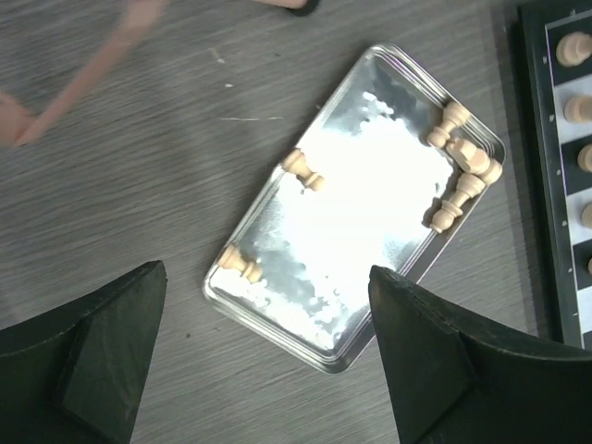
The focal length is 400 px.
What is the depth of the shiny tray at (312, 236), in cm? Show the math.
Actual span: about 19.9 cm
Edges: (262, 334), (448, 93)
Span in pixels = sqrt((448 - 262)^2 + (334 - 93)^2) = 304 px
Depth = focal length * actual span / span in pixels = 400 * 19.9 / 304 = 26.2 cm
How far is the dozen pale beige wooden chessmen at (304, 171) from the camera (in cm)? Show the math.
Actual span: about 2.8 cm
Edges: (288, 155), (321, 189)
Span in pixels = sqrt((321 - 288)^2 + (189 - 155)^2) = 47 px
Depth = focal length * actual span / span in pixels = 400 * 2.8 / 47 = 23.8 cm
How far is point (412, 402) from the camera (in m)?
0.103
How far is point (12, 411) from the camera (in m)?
0.062
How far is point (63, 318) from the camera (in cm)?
9.0
